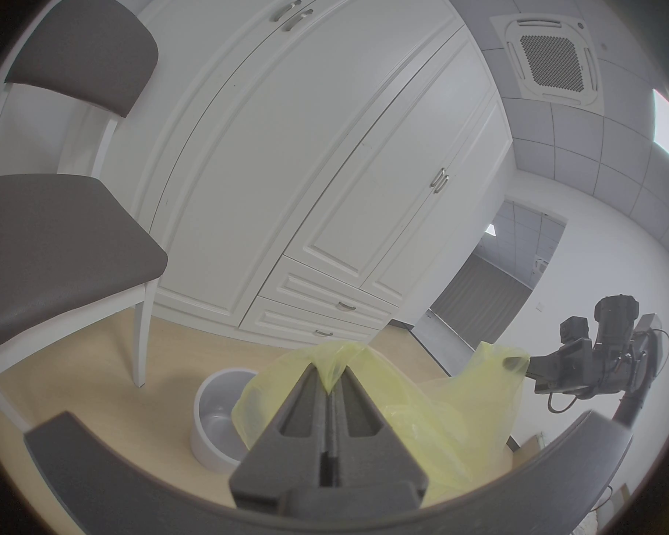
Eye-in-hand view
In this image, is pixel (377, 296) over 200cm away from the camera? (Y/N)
N
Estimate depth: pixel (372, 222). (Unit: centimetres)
Somewhere near 70.1cm.
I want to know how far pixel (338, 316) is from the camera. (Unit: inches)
About 35.3in from the camera.
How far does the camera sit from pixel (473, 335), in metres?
About 5.294m.
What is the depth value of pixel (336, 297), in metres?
Around 0.823m.
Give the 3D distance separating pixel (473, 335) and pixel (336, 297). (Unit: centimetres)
Roughly 674.4cm in a straight line.
